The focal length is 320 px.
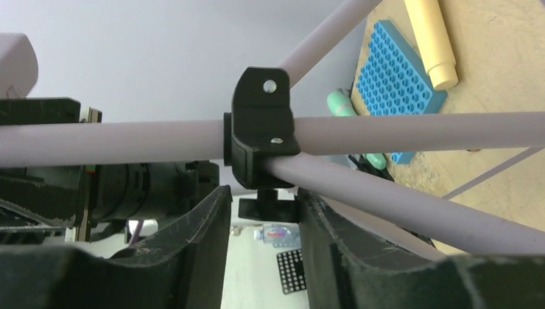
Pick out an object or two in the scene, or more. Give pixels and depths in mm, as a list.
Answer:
- black hub (260, 125): 127 mm

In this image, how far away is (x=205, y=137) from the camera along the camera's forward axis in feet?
0.438

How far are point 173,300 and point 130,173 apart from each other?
7.62 inches

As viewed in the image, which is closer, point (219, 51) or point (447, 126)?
point (447, 126)

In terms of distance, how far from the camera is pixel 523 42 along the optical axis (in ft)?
0.901

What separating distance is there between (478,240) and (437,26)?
335 mm

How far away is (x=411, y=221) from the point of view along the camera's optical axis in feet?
0.330

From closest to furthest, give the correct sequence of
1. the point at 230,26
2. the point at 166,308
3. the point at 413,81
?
the point at 166,308, the point at 413,81, the point at 230,26

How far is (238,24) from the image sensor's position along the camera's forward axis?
0.611 m

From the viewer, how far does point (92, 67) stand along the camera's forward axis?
0.620 m

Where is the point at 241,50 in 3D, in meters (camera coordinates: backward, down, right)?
(-0.642, -0.210, -0.064)

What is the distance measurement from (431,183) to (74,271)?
0.439m

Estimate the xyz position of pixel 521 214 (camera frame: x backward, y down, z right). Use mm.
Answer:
(-286, 54, 220)

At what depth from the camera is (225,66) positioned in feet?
2.158

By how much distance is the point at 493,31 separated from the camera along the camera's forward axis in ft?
0.997

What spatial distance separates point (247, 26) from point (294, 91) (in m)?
0.175

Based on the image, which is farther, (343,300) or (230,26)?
(230,26)

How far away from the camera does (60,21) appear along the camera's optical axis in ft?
1.844
